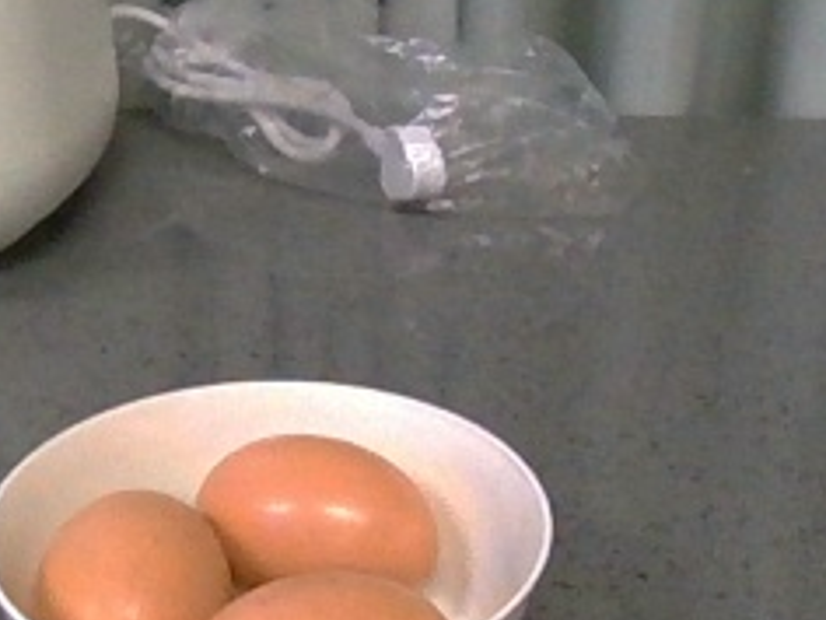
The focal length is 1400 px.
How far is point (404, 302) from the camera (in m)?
0.505
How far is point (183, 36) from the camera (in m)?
0.677
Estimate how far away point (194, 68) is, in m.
0.675
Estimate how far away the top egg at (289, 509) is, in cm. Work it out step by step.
Actual span: about 5.2 cm
Edge pixels: (201, 508), (431, 512)
Apparent span = sqrt((431 - 201)^2 + (512 - 508)^2) = 230 px
Distance from the camera = focal length * actual span / apparent span = 1400 * 5.2 / 230 = 31.7 cm
